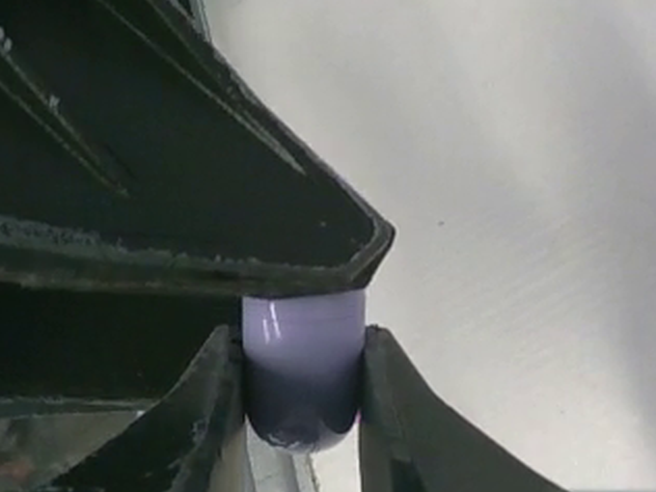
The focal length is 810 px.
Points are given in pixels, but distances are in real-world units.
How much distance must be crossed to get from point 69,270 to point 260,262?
0.087ft

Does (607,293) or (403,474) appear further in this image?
(607,293)

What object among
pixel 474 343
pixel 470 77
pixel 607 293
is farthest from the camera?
pixel 470 77

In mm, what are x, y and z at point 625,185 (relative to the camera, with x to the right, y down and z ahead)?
(108, -22, 294)

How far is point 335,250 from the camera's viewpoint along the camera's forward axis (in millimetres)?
117

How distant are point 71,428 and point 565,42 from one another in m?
0.390

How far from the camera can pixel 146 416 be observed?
99 millimetres

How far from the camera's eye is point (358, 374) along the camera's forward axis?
0.428 ft

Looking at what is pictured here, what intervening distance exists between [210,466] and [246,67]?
39.7cm

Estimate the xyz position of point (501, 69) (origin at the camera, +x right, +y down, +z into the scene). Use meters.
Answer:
(0.073, -0.074, 0.340)

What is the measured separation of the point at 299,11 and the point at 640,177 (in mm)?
220

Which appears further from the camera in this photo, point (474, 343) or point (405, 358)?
point (474, 343)

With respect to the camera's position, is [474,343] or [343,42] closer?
[474,343]

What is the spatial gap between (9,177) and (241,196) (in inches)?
1.31

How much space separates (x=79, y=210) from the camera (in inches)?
4.47

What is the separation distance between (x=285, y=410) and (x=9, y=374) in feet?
0.224

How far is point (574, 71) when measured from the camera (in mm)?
315

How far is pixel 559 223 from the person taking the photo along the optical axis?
0.310 metres

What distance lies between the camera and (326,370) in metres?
0.126

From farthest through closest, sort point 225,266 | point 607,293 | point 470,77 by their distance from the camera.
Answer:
1. point 470,77
2. point 607,293
3. point 225,266

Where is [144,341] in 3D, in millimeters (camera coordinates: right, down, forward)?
(-38, 20, 169)

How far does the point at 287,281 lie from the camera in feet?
0.378

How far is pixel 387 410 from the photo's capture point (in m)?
0.103
